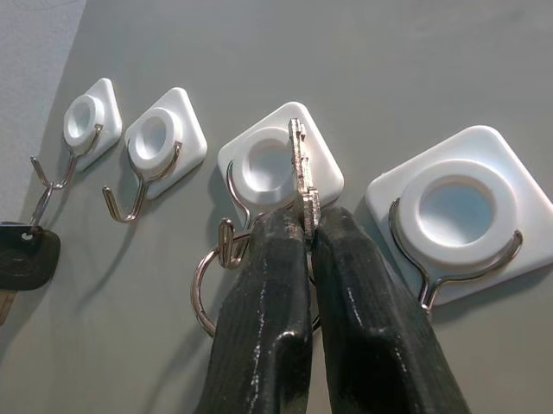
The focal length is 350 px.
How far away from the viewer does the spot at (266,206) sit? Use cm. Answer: It's about 12.6 cm away.
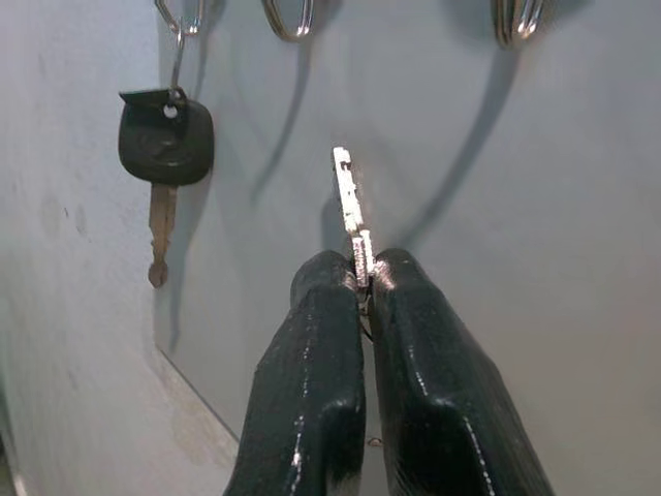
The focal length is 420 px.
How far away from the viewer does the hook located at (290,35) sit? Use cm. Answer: It's about 12.4 cm away.
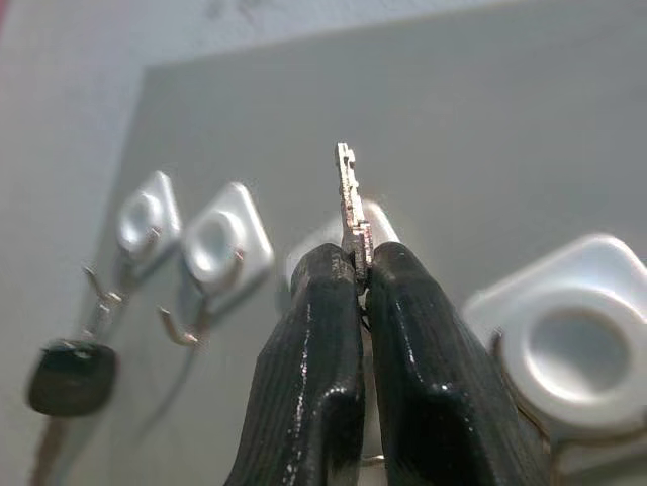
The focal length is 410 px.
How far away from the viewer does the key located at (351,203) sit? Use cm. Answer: It's about 11.5 cm away.
